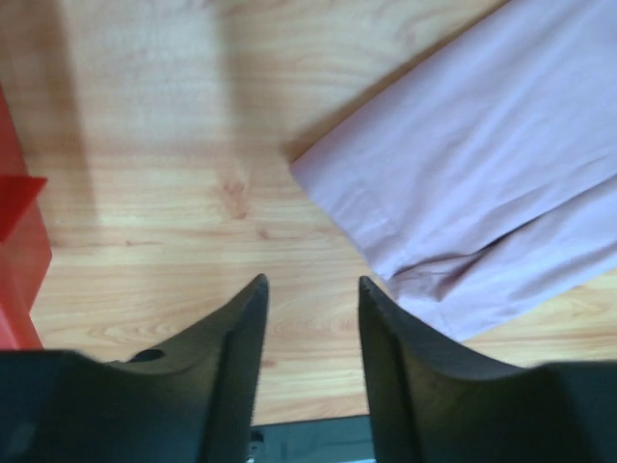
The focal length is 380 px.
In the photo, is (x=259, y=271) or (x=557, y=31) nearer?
(x=557, y=31)

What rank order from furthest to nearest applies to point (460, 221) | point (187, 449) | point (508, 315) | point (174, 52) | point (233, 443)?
point (508, 315)
point (460, 221)
point (174, 52)
point (233, 443)
point (187, 449)

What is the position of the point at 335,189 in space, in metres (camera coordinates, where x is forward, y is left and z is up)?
(0.209, -0.012, 0.025)

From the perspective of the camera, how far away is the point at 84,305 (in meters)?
0.240

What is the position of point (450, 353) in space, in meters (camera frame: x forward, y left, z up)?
(0.079, -0.028, -0.025)

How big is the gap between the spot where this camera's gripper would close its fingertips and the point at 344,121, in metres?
0.086

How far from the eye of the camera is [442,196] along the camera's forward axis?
0.740 feet

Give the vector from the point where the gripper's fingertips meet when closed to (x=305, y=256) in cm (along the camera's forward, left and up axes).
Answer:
(9.2, 0.5, 0.6)

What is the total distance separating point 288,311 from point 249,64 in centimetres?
17.2

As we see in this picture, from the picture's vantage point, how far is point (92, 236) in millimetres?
207

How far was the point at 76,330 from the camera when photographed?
0.832ft

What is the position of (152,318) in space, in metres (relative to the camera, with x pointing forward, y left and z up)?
(0.258, 0.112, -0.058)

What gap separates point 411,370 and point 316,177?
0.142m

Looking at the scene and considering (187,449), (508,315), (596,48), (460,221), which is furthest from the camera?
(508,315)

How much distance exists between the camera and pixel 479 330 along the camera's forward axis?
0.323m

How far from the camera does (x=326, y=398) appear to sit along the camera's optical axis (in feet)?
1.223

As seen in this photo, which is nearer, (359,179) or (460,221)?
(359,179)

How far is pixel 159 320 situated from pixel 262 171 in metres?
0.139

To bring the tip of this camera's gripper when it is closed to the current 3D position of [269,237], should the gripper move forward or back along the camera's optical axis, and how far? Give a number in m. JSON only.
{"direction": "forward", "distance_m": 0.078}

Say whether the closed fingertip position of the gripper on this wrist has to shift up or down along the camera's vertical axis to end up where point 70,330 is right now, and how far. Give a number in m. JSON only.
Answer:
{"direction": "down", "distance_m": 0.045}

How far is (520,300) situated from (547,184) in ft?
0.369

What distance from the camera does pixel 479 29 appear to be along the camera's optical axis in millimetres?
166

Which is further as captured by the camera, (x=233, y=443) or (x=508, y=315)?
(x=508, y=315)

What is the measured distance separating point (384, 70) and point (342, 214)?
0.083 m

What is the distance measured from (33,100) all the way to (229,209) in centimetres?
9.9

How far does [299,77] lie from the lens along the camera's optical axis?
0.169m

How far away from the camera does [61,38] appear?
0.145m
